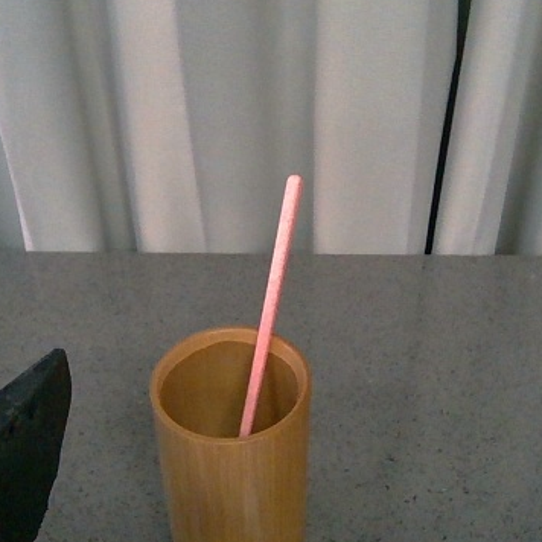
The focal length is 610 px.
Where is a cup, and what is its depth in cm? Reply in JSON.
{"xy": [235, 490], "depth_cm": 28.8}
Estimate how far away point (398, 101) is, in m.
0.557
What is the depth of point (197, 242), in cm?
65.4
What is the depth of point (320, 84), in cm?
56.1
